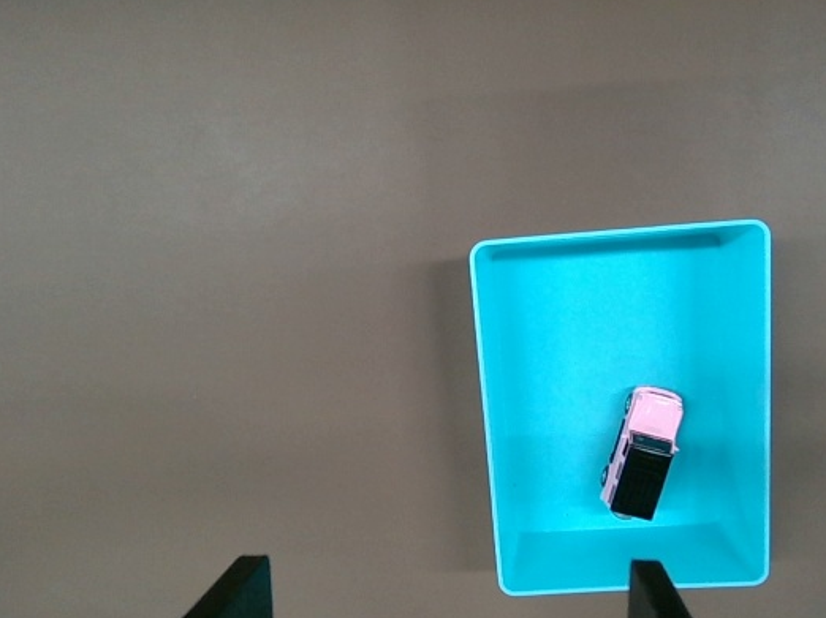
Projected onto the approach axis, the distance from the fingertips to the pink jeep toy comes to 396 millimeters.
The off-center distance of the pink jeep toy from the gripper centerline is 145 millimeters right.
